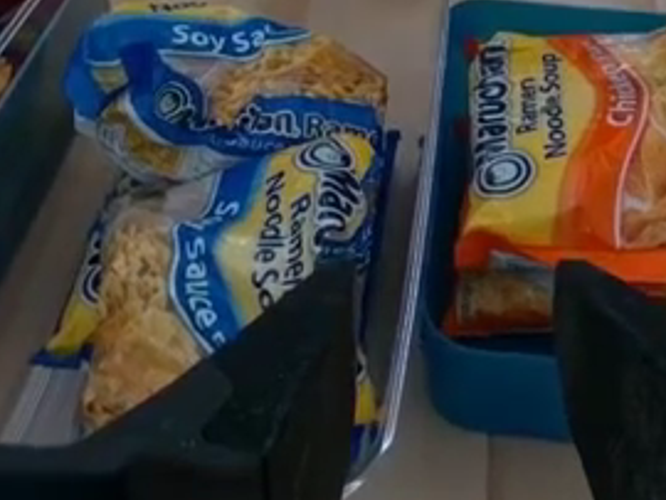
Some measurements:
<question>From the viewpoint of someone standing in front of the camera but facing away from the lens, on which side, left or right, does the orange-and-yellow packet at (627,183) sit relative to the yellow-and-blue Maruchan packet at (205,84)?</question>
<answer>right</answer>
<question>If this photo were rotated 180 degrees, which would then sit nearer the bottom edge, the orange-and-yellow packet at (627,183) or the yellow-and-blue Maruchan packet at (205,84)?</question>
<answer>the yellow-and-blue Maruchan packet</answer>
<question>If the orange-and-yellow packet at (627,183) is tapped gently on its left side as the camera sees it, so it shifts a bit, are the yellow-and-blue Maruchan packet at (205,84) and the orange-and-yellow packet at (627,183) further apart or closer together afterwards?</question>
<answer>further apart</answer>
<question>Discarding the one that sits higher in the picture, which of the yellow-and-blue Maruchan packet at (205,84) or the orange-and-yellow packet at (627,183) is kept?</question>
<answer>the orange-and-yellow packet</answer>
